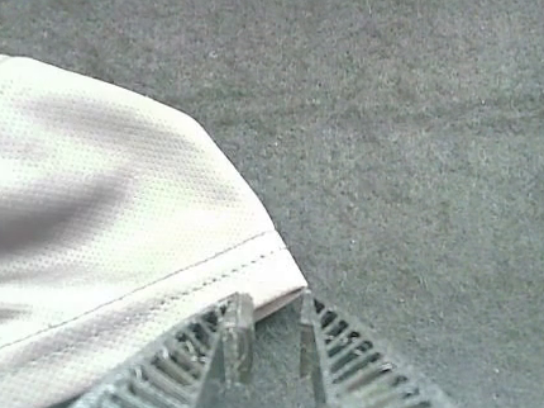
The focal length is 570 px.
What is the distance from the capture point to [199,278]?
0.14 m

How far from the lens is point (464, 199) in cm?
16.2

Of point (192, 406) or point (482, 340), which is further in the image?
point (482, 340)

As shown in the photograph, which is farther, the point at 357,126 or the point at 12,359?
the point at 357,126

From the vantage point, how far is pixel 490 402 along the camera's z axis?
0.14 metres

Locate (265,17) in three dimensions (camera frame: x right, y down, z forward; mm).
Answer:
(-2, -61, 189)

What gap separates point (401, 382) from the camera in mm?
97

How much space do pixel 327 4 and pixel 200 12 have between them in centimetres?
4.2

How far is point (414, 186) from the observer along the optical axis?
164mm

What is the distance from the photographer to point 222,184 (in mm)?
145

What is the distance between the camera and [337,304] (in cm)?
15.3

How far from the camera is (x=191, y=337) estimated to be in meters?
0.11

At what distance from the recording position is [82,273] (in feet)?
0.47

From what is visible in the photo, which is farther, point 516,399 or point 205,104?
point 205,104

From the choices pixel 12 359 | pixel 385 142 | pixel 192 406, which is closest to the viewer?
pixel 192 406

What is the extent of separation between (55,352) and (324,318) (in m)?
0.07

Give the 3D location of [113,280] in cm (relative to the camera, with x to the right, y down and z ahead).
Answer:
(-3.9, 1.9, 14.0)

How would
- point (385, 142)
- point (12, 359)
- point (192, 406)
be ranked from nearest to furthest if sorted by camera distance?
point (192, 406), point (12, 359), point (385, 142)

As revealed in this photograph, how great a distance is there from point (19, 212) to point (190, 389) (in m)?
0.07

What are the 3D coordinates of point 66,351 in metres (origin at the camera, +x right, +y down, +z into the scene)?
(-0.048, 0.034, 0.134)

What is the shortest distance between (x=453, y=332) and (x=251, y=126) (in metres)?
0.08

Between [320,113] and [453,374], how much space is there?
82 mm

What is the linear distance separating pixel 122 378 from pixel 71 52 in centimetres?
12.8
